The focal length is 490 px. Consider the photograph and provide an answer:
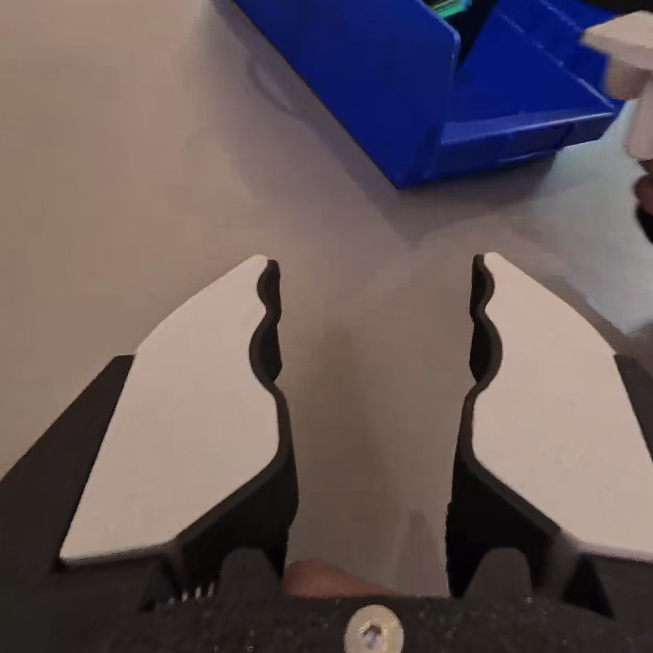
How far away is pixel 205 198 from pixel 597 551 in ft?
0.79

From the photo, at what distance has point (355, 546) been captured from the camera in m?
0.18

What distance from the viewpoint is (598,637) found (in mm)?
48

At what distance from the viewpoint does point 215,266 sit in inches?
9.37

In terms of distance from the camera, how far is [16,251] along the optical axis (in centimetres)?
21.8

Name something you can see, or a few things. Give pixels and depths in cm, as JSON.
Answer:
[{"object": "blue bin", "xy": [353, 38], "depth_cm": 28.1}]

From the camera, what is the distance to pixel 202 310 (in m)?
0.11

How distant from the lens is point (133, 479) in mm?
74

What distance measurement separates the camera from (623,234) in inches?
13.44

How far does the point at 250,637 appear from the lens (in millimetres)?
52

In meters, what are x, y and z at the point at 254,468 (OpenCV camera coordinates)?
(-0.010, 0.020, 0.073)

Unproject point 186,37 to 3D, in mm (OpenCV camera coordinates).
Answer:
(-94, -200, 340)

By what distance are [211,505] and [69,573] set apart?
0.055 feet
